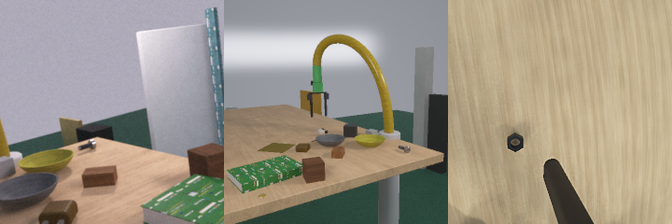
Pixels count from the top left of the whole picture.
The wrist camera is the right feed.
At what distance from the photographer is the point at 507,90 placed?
0.674 ft

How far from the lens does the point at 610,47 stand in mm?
212

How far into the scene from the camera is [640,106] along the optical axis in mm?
229

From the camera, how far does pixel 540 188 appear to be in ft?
0.756

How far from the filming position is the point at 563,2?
19.7 centimetres

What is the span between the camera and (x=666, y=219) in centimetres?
26.8
